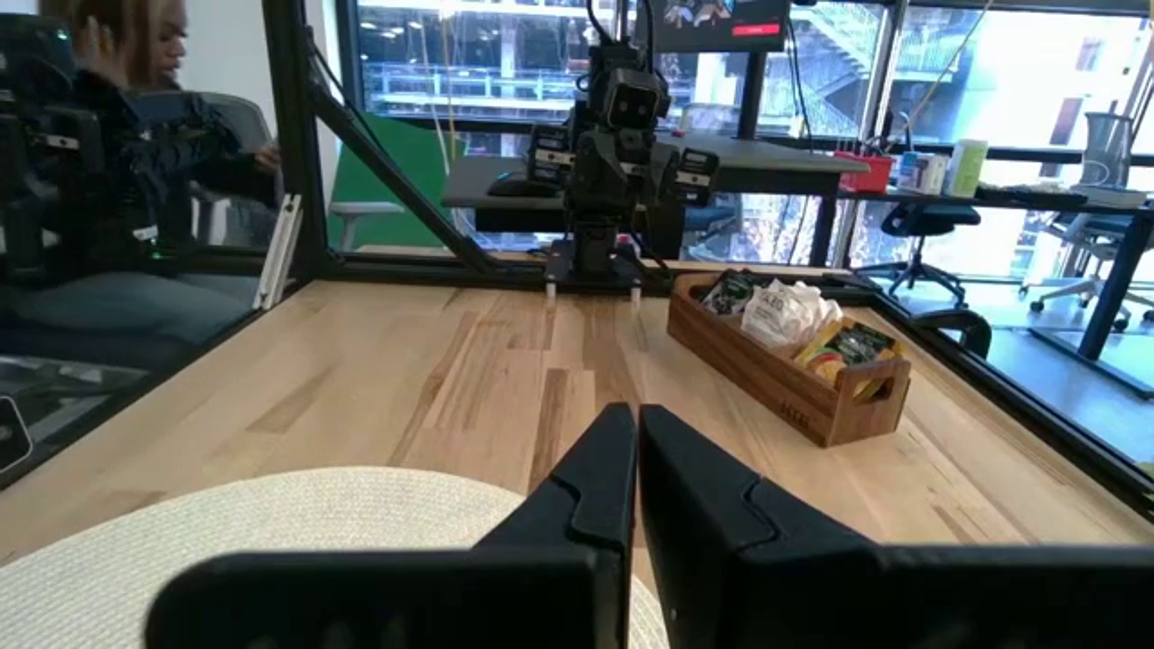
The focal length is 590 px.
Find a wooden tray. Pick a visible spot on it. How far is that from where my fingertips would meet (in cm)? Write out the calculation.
Where the fingertips would meet: at (645, 427), depth ≈ 10.9 cm
Wooden tray: at (839, 417), depth ≈ 43.3 cm
Forward = object depth − fingertip depth = 43.3 − 10.9 = 32.4 cm
Right of the fingertips ≈ 17.5 cm
Down from the fingertips ≈ 4.8 cm
Total distance = √(forward² + right² + down²) = √(32.4² + 17.5² + 4.8²) = 37.1 cm
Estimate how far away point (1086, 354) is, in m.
2.872
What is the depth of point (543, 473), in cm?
39.7
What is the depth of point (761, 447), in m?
0.441
